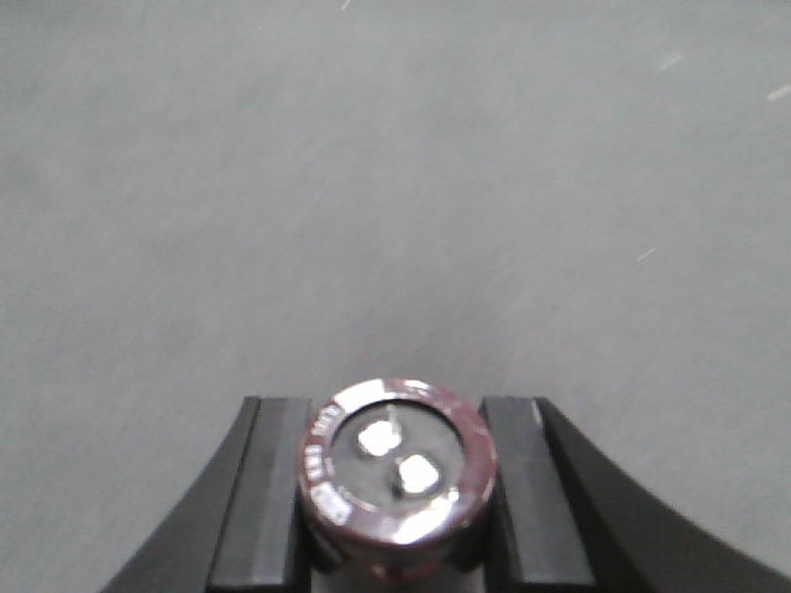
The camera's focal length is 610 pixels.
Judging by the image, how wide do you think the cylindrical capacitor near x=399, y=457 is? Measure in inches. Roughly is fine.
It's about 1in across.
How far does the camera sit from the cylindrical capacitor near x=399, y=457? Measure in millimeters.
The cylindrical capacitor near x=399, y=457 sits about 92mm away.
